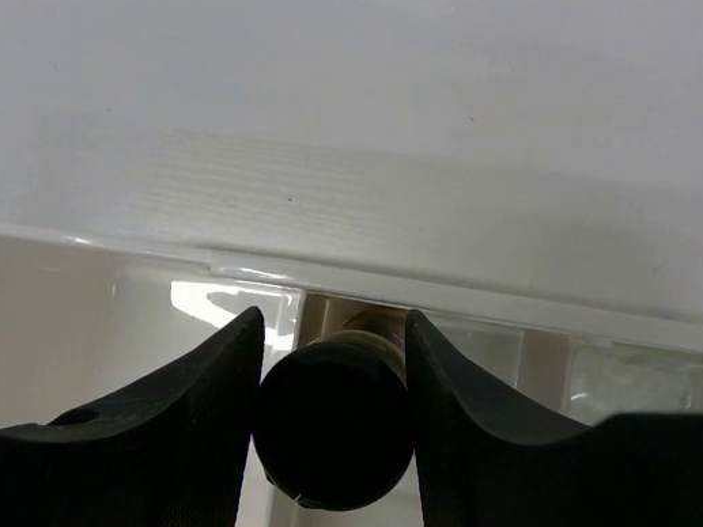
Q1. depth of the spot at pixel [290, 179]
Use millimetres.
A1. 246

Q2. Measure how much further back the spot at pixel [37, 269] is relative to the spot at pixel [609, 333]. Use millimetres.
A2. 59

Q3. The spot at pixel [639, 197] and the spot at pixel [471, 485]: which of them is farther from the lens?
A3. spot at pixel [639, 197]

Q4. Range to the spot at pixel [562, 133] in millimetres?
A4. 233

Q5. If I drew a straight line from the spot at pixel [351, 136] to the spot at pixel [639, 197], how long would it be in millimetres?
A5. 129

